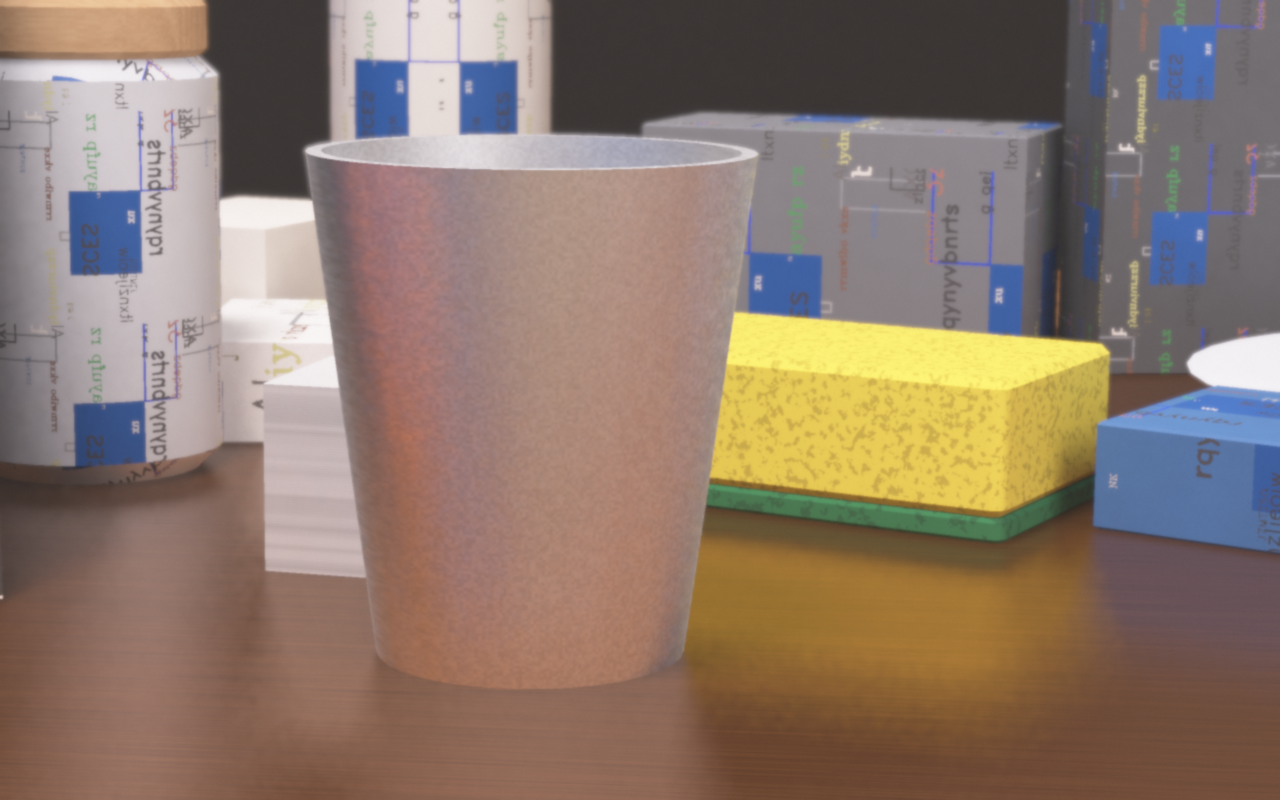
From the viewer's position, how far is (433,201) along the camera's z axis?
48.7cm

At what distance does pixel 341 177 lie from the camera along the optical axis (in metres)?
0.499

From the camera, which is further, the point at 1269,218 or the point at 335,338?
the point at 1269,218

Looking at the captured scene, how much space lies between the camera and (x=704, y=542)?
637 mm

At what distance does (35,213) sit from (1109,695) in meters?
0.309

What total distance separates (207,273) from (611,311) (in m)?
0.238

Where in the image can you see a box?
(897,219)

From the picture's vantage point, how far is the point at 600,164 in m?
0.563

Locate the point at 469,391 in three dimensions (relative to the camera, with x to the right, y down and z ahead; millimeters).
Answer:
(-31, -2, 496)

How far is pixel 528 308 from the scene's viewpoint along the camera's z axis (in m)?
0.490

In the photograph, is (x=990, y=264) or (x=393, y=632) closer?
(x=393, y=632)

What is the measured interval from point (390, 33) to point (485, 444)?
1.908ft

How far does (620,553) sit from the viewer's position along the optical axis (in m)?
0.509

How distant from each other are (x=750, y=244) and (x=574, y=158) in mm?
342

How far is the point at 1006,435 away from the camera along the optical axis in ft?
2.082

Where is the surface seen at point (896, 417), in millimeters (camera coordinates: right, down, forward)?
(61, 4, 646)

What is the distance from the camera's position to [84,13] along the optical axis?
2.211 ft

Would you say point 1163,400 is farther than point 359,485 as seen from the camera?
Yes
